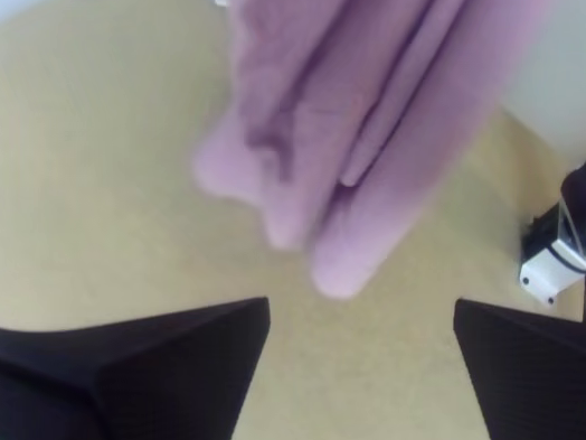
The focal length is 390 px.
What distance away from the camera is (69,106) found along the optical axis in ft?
0.980

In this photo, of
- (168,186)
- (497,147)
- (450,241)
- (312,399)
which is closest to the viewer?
(312,399)

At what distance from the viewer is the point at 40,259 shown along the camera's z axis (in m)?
0.227

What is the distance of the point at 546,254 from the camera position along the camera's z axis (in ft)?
1.044

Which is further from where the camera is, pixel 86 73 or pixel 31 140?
pixel 86 73

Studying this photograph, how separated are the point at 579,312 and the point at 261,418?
1.181 feet

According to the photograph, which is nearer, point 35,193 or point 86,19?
point 35,193

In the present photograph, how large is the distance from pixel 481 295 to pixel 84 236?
0.329 m

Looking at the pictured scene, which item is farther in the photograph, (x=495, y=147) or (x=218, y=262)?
(x=495, y=147)

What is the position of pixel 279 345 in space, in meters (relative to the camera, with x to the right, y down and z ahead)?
(-0.011, 0.083, 0.247)

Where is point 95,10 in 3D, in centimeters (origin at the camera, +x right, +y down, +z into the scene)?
(-25.5, -24.8, 38.0)

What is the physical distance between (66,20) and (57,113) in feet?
0.547

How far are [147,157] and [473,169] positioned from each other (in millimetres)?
346

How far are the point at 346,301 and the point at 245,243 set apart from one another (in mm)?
85

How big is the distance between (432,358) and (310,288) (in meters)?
0.109

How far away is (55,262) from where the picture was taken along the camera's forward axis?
230 mm

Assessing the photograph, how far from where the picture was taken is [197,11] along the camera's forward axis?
0.426 m

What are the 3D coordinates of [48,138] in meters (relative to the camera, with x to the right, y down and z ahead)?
(-0.212, -0.066, 0.277)

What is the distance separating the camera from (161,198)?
0.922ft

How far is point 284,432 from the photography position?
216 millimetres

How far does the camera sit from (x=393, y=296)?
0.952ft

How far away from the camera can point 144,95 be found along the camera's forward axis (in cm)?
33.0

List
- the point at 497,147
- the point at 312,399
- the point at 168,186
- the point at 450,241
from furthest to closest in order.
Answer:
the point at 497,147, the point at 450,241, the point at 168,186, the point at 312,399
